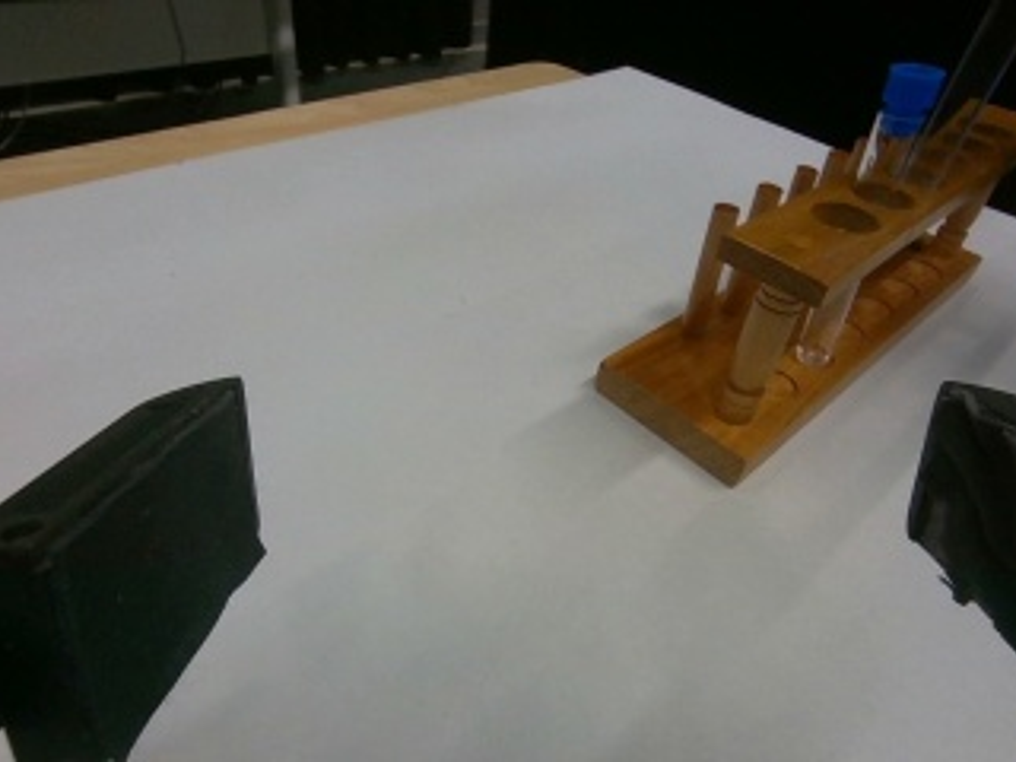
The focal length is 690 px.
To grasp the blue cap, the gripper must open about 16 millimetres.
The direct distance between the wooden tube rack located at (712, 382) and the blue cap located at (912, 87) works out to 116 millimetres.
